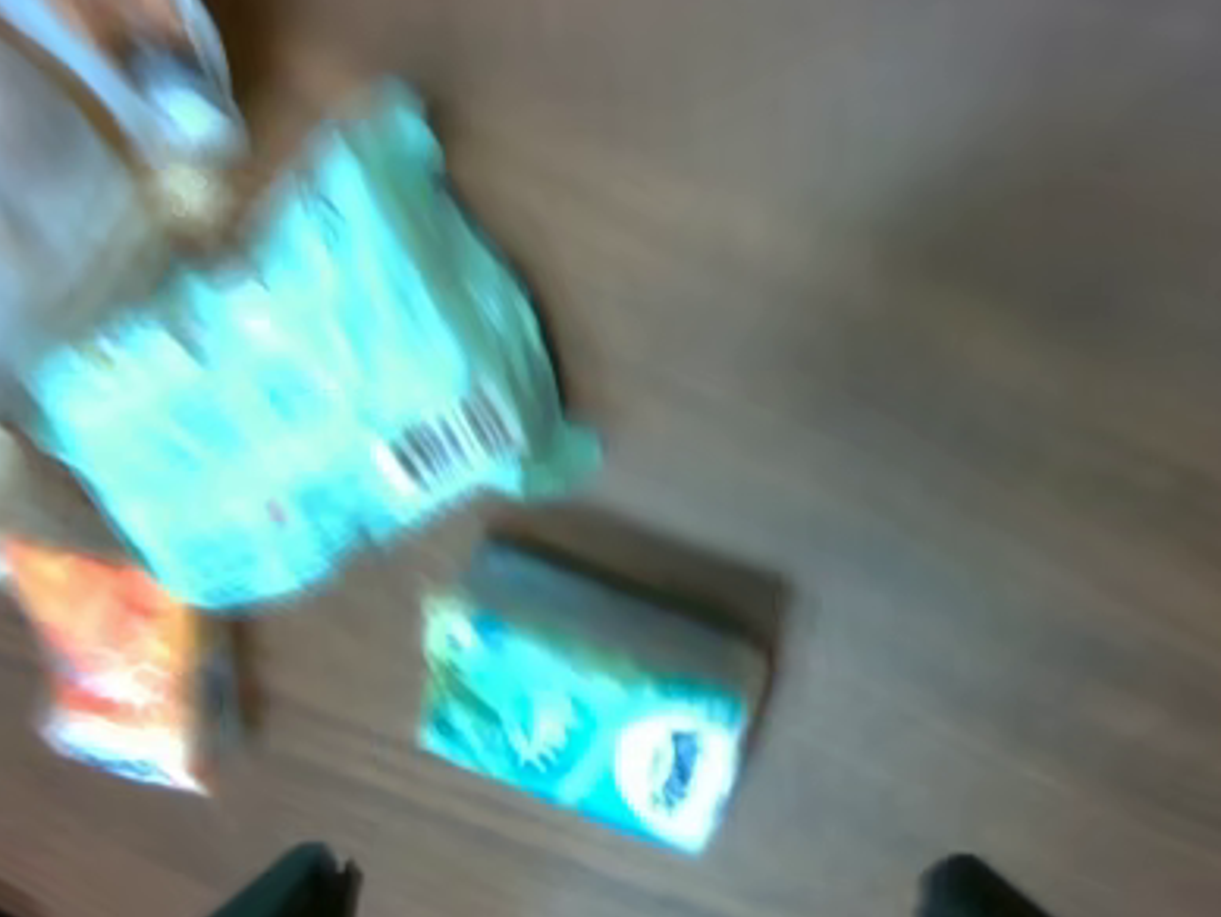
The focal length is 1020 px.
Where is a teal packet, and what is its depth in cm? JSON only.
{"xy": [591, 689], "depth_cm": 21.7}
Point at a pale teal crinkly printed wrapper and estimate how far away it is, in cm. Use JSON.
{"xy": [318, 394], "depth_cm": 21.2}
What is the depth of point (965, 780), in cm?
23.2
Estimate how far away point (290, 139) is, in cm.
21.4
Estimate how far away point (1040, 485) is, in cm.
19.6
